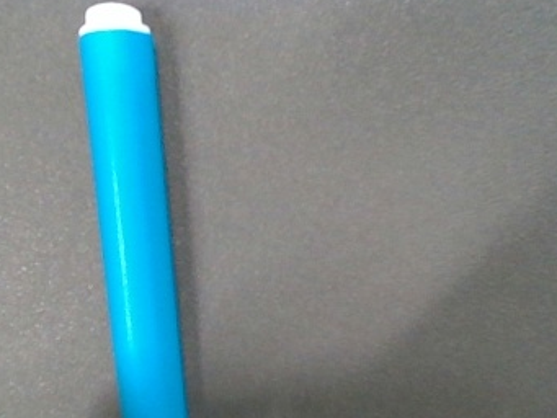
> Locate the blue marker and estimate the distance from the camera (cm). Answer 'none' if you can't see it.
<136, 283>, 13.5 cm
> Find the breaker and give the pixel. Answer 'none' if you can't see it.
none
